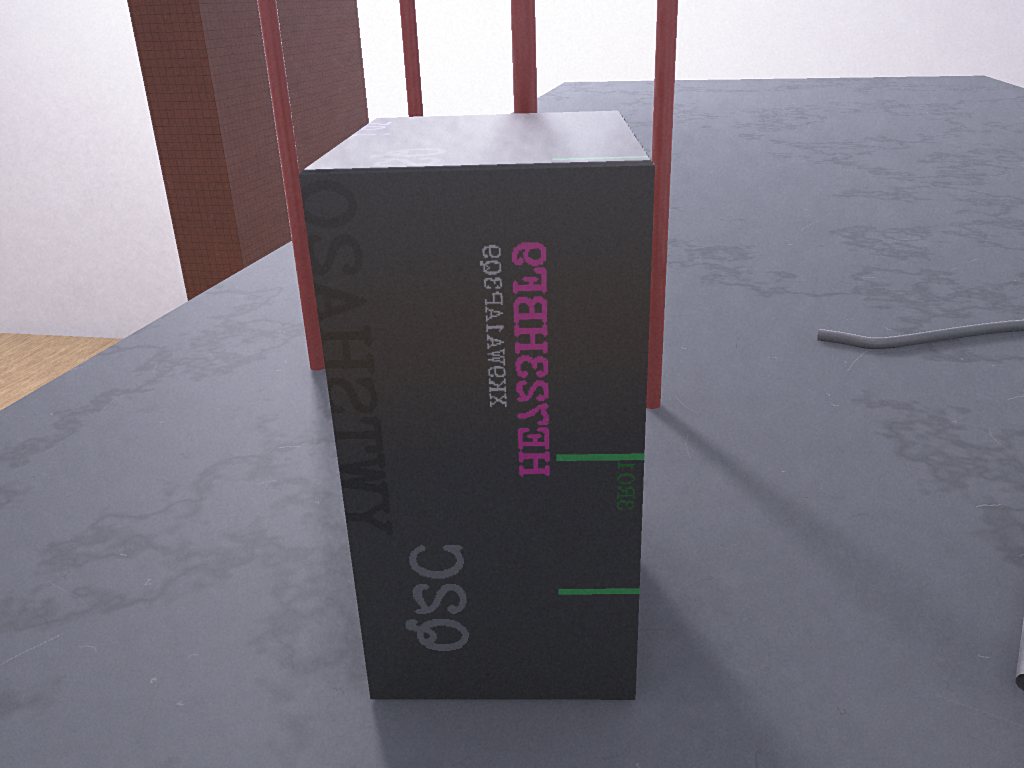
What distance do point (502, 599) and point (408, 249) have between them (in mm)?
83

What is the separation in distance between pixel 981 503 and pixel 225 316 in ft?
1.225

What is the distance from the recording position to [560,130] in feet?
0.613

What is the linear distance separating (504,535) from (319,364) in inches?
9.05

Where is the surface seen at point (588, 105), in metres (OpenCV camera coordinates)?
(0.119, -0.433, 1.312)

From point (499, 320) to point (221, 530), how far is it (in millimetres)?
157

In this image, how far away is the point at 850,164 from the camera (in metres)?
0.805

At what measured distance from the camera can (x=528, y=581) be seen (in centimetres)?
18.8

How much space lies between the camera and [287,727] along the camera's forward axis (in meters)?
0.198

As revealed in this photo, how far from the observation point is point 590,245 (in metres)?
0.156

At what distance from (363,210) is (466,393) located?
0.135ft

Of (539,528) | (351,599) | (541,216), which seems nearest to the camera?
(541,216)

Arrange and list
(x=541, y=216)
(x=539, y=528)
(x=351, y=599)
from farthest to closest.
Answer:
1. (x=351, y=599)
2. (x=539, y=528)
3. (x=541, y=216)

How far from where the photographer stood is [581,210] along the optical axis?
0.153 meters

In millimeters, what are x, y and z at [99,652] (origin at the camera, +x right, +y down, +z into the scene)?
(-110, 71, 224)

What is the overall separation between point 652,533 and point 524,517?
0.312ft

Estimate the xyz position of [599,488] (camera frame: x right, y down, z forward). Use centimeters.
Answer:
(1.8, 2.2, 17.8)

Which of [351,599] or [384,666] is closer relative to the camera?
[384,666]

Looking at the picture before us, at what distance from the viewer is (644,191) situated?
15.1 cm

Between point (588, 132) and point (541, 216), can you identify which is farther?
point (588, 132)

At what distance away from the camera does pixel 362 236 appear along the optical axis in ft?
0.514

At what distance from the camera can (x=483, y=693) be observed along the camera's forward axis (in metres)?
0.202
